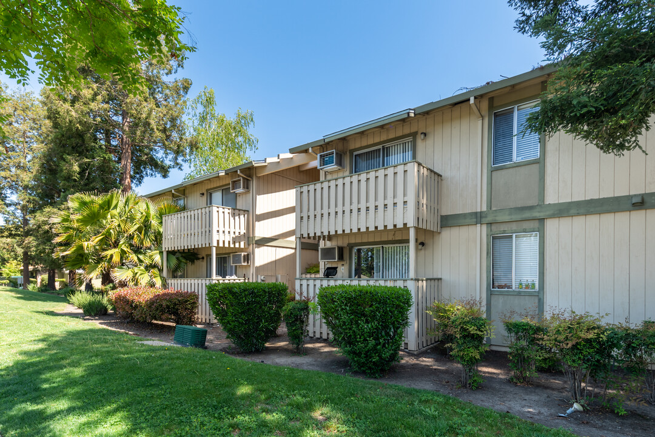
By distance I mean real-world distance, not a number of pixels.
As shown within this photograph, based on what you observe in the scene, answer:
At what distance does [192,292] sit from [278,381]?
7.49m

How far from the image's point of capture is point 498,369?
7.44 metres

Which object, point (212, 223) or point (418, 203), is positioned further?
point (212, 223)

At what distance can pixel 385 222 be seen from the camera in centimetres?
956

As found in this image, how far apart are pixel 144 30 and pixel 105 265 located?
13.5 m

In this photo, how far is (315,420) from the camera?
183 inches

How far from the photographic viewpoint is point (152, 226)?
1706 cm

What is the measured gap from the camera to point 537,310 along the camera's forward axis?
8414mm

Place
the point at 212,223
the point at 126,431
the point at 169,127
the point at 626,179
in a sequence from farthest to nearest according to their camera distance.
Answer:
the point at 169,127 → the point at 212,223 → the point at 626,179 → the point at 126,431

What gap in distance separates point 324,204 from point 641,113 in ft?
24.5

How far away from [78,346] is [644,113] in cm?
1099

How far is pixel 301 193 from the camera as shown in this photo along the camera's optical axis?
38.1ft

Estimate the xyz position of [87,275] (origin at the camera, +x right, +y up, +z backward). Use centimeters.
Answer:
(-1023, -244, -1602)

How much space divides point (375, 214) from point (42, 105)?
1048 inches

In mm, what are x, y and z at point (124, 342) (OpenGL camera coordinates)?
(-4835, -2947, -8922)

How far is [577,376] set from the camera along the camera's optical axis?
5336 mm

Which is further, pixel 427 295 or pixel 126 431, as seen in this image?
pixel 427 295

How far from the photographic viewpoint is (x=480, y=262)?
9.32 meters

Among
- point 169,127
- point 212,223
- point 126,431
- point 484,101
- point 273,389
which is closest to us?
point 126,431

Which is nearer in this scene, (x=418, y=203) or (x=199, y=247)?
(x=418, y=203)

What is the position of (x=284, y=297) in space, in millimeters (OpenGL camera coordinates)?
(-1043, -1915, -9156)

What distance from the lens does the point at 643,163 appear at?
7.41 meters

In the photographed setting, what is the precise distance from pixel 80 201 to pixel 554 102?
17787 millimetres
